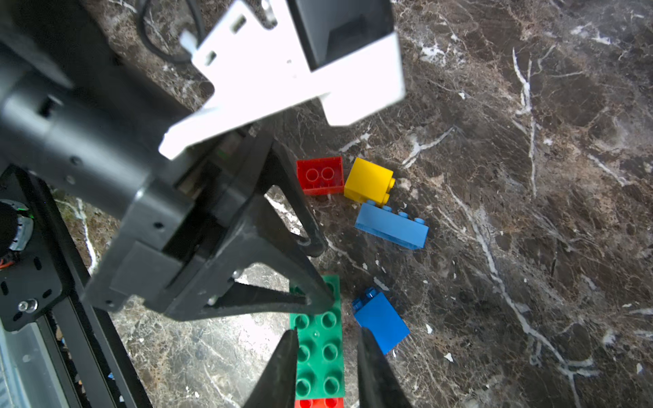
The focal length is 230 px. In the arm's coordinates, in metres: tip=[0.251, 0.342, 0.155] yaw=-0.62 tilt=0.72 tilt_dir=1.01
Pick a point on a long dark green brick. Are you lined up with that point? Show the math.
Long dark green brick: at (320, 339)
Spot straight below the gripper: (328, 321)
Gap right in the image ≈ -0.004 m
Gap up in the image ≈ -0.009 m
Image right, in the arm's axes = (cos(yaw), sin(yaw)) = (cos(-0.62), sin(-0.62)) = (0.814, -0.581)
Image up, in the arm's axes = (-sin(yaw), cos(yaw)) = (0.581, 0.814)
Move = gap right × image right + gap up × image up = -0.004 × (0.814, -0.581) + (-0.009) × (0.581, 0.814) = (-0.008, -0.005) m
Goal = tip + move = (0.251, 0.342) + (-0.008, -0.005) = (0.243, 0.337) m
Distance to move = √((-0.008)² + (-0.005)²) = 0.009 m
Lined up (within 0.02 m)? 0.009 < 0.02, so yes
